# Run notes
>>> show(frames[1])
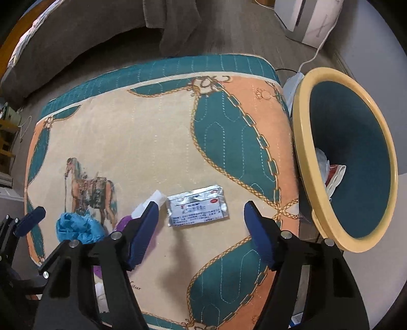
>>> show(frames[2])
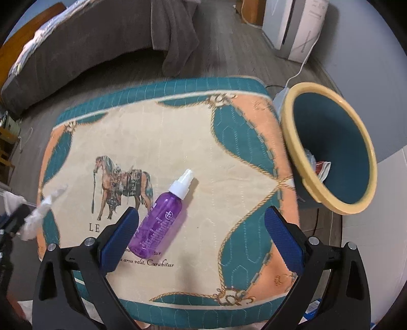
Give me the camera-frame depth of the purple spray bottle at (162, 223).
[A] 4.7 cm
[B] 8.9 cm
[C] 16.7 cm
[C]
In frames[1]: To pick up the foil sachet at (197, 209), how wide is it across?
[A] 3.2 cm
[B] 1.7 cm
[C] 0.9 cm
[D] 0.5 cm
[A]
